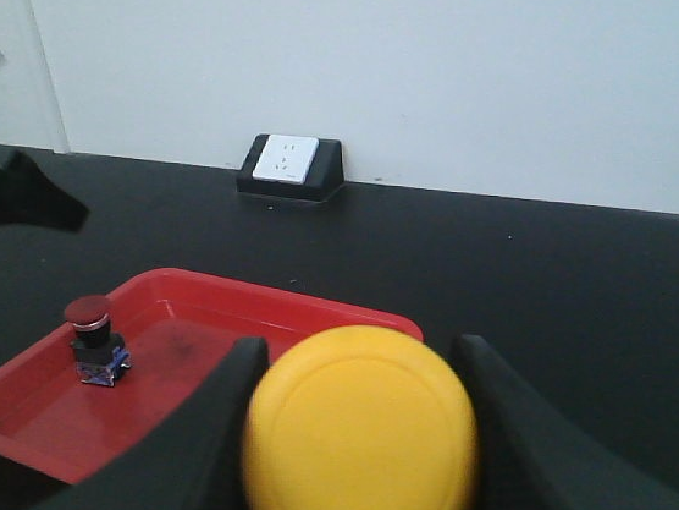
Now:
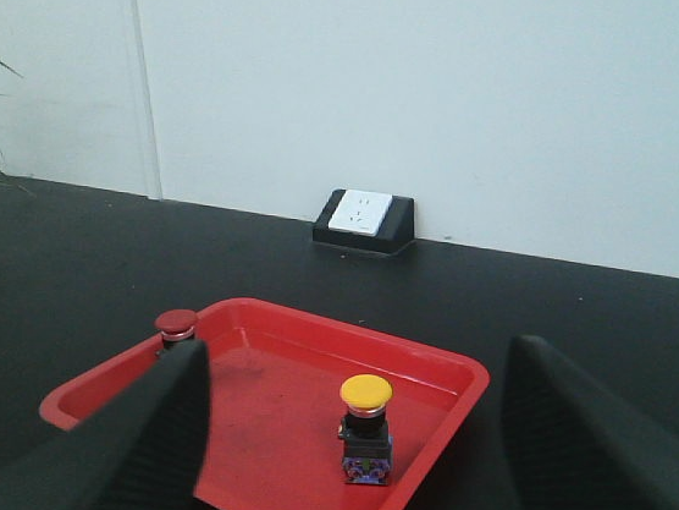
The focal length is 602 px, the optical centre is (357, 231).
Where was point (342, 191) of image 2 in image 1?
[265, 136]
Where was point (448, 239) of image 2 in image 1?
[379, 180]
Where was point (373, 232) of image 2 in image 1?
[300, 180]
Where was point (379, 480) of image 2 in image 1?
hidden
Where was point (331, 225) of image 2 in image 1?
[256, 175]
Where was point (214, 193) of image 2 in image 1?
[126, 144]
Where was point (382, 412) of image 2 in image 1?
hidden
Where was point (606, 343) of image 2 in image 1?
[536, 283]
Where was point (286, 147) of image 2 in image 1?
[200, 90]
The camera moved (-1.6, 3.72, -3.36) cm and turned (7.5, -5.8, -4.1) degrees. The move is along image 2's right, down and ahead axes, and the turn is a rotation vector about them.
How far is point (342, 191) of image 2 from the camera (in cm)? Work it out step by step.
Same point in image 1: (265, 136)
Lens distortion: small
Without the rotation = (265, 136) rotated by (-7.5, 5.8, 4.1) degrees = (331, 212)
Disparity in y = 212 − 191 = 21 px
Pixels from centre = 212 − 231 = -19 px
Depth = (focal length × move down − pixels from centre × move ahead) ÷ disparity = (602 × 3.72 − (-19) × (-3.36)) ÷ 21 = (2239.44 − 63.84) ÷ 21 = 2175.6 ÷ 21 = 103.6 cm
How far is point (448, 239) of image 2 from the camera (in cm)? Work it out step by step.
Same point in image 1: (379, 180)
Lens distortion: small
Without the rotation = (379, 180) rotated by (-7.5, 5.8, 4.1) degrees = (441, 263)
Disparity in y = 263 − 239 = 24 px
Pixels from centre = 263 − 231 = 32 px
Depth = (focal length × move down − pixels from centre × move ahead) ÷ disparity = (602 × 3.72 − 32 × (-3.36)) ÷ 24 = (2239.44 − (-107.52)) ÷ 24 = 2346.96 ÷ 24 = 97.8 cm
